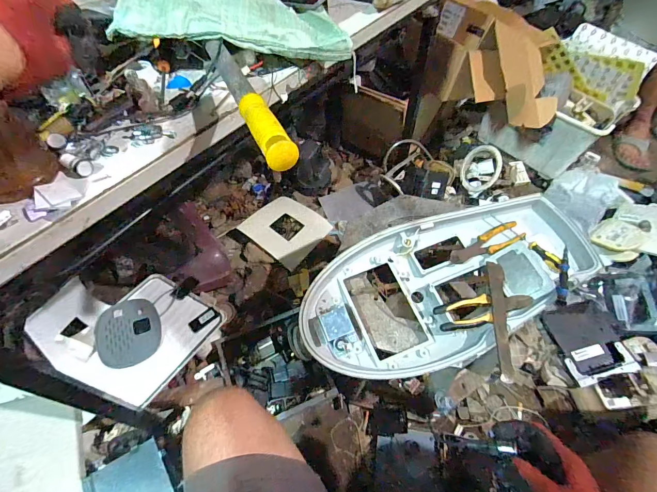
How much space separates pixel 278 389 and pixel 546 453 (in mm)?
615

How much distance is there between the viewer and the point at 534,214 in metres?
0.743

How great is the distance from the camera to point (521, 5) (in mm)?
2207

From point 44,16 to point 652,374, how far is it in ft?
4.454

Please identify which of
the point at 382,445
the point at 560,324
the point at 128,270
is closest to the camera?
the point at 382,445

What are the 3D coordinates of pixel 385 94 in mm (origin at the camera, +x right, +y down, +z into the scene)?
(194, -523, 1163)

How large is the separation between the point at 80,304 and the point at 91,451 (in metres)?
0.354

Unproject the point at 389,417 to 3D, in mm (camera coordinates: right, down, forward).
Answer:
(158, 447, 880)

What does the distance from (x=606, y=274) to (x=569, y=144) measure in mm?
474

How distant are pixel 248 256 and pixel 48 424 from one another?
63.8 cm

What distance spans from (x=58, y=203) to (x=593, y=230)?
1.373 metres

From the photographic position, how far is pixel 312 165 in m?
1.254

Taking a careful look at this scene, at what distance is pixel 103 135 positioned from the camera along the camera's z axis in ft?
1.433

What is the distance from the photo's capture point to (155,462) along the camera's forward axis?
2.378 feet

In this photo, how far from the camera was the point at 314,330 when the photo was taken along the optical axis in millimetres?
633

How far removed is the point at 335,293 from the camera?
680 millimetres

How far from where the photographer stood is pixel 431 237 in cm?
71.9

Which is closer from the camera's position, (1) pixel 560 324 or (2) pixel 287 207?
(1) pixel 560 324

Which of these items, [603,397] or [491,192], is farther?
[491,192]

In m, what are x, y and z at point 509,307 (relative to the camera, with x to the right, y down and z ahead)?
(0.344, 0.118, 0.644)

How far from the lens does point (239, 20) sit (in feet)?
1.533

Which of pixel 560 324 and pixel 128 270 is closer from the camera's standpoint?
pixel 560 324

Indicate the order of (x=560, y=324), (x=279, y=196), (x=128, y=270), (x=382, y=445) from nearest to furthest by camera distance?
(x=382, y=445) < (x=560, y=324) < (x=128, y=270) < (x=279, y=196)
